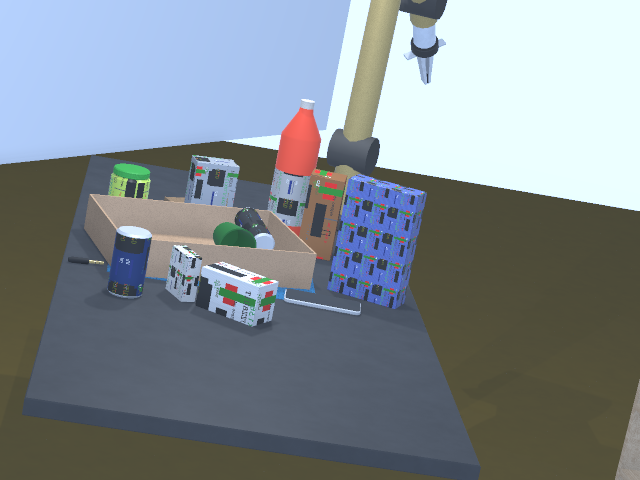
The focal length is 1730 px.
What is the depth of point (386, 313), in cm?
341.1
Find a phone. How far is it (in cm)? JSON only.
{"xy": [322, 301], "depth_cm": 337.6}
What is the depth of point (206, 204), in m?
3.70
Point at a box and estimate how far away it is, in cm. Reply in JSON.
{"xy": [183, 273], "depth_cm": 322.9}
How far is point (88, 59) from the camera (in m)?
7.10
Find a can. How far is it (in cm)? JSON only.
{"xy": [129, 262], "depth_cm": 317.3}
